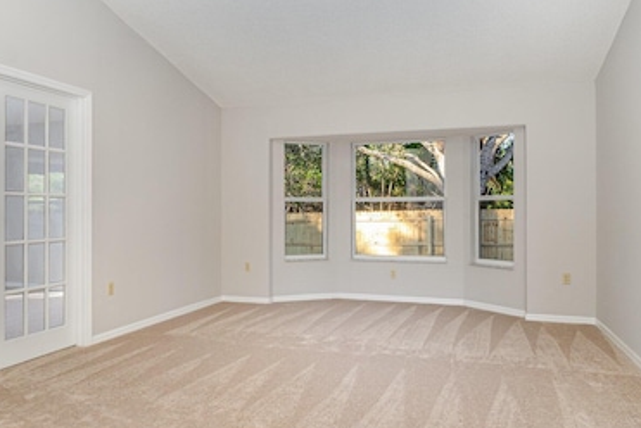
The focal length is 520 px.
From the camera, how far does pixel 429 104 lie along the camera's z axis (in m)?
5.56

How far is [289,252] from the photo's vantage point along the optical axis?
651 cm

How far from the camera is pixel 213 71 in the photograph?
543 centimetres

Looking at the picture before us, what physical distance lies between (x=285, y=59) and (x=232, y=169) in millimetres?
1682

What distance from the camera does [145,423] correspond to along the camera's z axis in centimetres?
263

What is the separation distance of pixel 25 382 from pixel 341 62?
3773 millimetres

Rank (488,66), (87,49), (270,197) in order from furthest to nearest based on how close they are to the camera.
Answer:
(270,197), (488,66), (87,49)

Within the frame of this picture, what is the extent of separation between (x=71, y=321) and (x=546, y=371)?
358 cm

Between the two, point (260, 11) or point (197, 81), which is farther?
point (197, 81)

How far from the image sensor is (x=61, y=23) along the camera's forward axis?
12.9 ft

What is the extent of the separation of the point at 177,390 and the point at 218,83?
359 cm

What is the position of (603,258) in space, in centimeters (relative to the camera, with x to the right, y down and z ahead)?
(253, 40, 473)

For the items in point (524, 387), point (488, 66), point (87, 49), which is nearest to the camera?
point (524, 387)

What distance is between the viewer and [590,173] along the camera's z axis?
5.07 m

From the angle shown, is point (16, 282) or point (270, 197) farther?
point (270, 197)

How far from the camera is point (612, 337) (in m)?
4.37

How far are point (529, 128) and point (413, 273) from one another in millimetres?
2178

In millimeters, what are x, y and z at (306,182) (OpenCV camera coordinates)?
(-180, -406, 6627)

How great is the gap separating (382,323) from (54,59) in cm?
365

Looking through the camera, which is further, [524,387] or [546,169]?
[546,169]

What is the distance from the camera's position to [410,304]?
611cm

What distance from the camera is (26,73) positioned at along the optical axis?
364 cm

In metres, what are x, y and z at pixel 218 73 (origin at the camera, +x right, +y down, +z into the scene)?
(-1.08, -1.48, 5.46)
